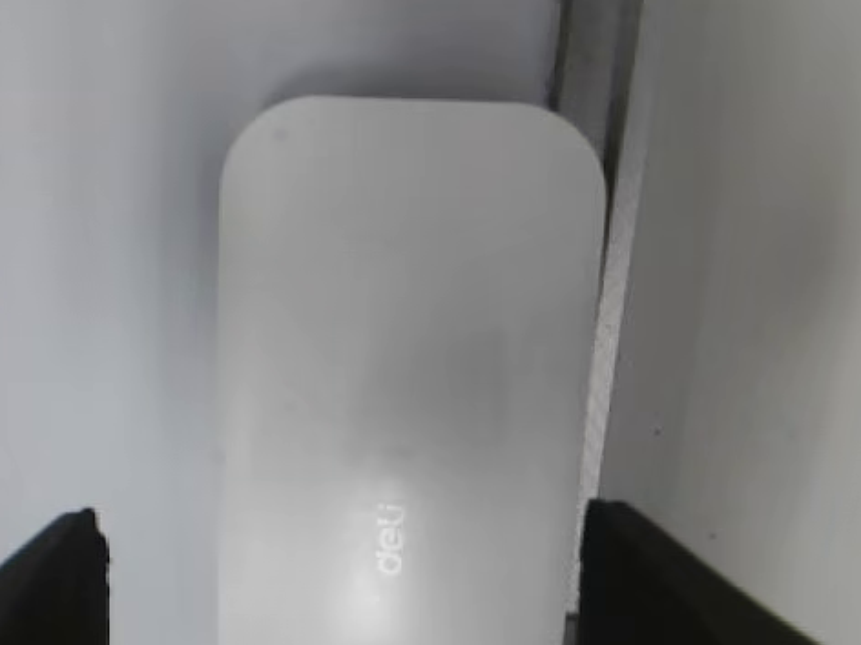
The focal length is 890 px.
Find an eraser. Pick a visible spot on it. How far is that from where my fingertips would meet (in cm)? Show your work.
Where the fingertips would meet: pixel (338, 566), depth ≈ 12.1 cm
Eraser: pixel (396, 430), depth ≈ 14.9 cm
Forward = object depth - fingertip depth = 14.9 - 12.1 = 2.8 cm
Right of the fingertips ≈ 0.9 cm
Down from the fingertips ≈ -1.7 cm
Total distance = √(forward² + right² + down²) = √(2.8² + 0.9² + (-1.7)²) = 3.4 cm
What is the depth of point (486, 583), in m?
0.156
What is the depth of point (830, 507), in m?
0.184
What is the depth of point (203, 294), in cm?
17.5
